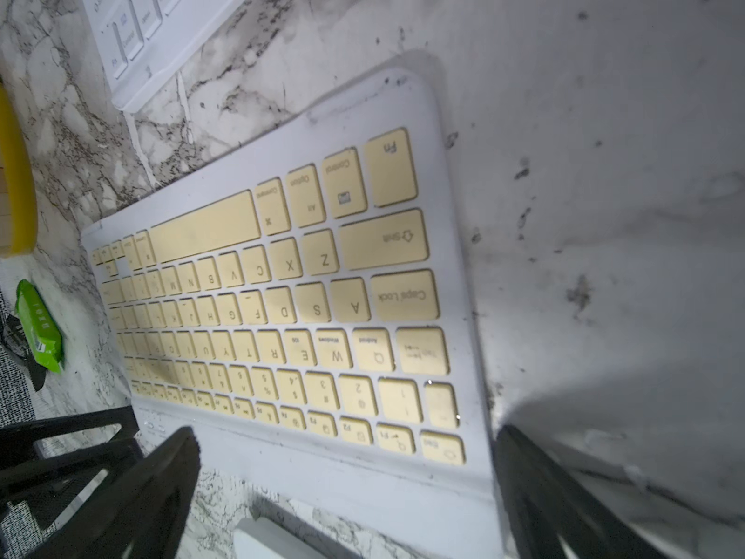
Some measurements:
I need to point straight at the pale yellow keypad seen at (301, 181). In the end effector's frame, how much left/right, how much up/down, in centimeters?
Left by 1.8 cm, up by 6.5 cm
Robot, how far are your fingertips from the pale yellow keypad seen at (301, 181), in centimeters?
8.5 cm
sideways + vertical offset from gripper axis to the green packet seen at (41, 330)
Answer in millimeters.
Left by 290 mm, down by 87 mm
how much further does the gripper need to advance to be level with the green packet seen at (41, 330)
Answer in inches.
6.8 in
